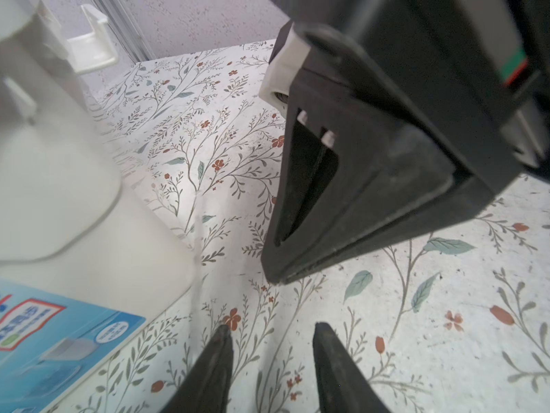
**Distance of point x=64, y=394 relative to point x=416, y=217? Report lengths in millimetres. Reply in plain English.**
My estimate is 247 mm.

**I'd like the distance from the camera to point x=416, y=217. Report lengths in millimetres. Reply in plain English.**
About 67 mm from the camera.

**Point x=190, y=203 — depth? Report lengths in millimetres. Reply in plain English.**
The depth is 248 mm.

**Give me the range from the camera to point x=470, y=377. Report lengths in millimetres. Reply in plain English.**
122 mm, roughly.

